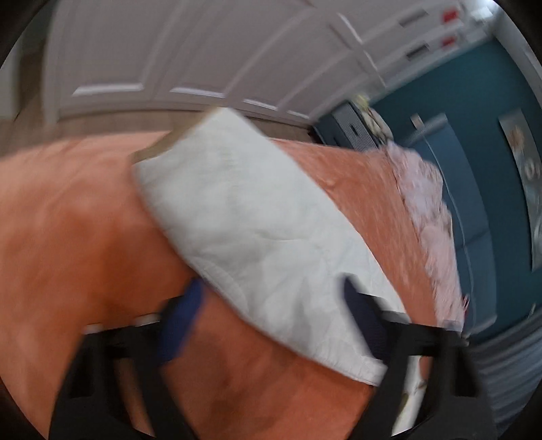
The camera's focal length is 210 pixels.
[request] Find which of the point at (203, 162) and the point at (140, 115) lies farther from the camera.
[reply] The point at (140, 115).
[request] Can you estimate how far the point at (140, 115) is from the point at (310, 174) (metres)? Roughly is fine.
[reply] The distance is about 0.75 meters.
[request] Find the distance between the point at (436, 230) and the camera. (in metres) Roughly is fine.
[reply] The camera is 0.91 meters from the point at (436, 230).
